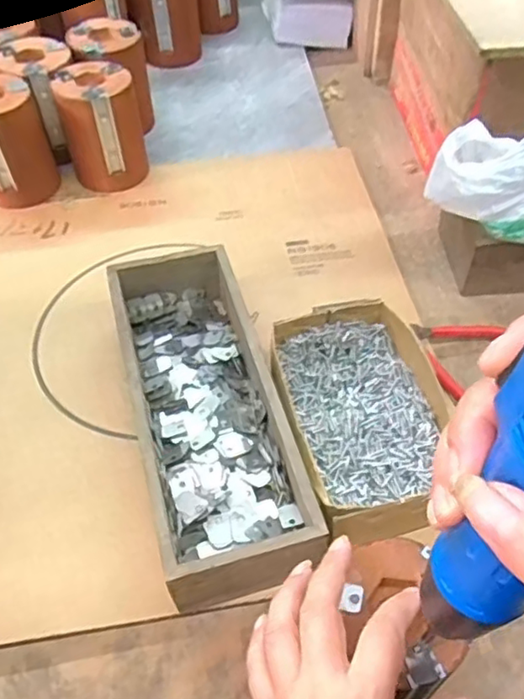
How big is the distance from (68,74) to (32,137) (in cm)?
7.3

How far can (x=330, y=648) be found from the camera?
26.8cm

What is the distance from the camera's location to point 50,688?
0.383 meters

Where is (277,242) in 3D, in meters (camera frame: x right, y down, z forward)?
(0.017, -0.106, 0.645)

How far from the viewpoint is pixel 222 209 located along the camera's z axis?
67.9cm

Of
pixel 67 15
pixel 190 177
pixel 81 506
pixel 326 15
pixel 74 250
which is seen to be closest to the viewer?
pixel 81 506

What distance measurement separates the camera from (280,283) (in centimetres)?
60.3

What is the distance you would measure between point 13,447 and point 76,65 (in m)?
0.407

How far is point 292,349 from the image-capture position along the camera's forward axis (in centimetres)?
50.6

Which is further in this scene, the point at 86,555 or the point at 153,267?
the point at 153,267

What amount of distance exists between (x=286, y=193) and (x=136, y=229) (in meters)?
0.162

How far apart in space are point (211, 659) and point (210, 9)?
0.821 meters

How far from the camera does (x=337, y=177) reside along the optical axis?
700mm

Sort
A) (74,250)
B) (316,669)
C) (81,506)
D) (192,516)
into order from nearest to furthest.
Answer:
(316,669) → (192,516) → (81,506) → (74,250)

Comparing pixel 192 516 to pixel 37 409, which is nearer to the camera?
pixel 192 516

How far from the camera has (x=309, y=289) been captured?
0.597 meters

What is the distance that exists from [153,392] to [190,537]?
13.4 cm

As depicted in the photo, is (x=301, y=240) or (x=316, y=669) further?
(x=301, y=240)

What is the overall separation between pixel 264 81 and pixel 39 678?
737mm

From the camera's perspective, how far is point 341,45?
0.923 metres

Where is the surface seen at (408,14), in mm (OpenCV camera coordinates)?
(172, -385, 762)

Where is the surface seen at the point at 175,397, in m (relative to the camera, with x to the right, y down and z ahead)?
(-0.067, 0.038, 0.490)

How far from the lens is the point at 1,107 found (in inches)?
24.43
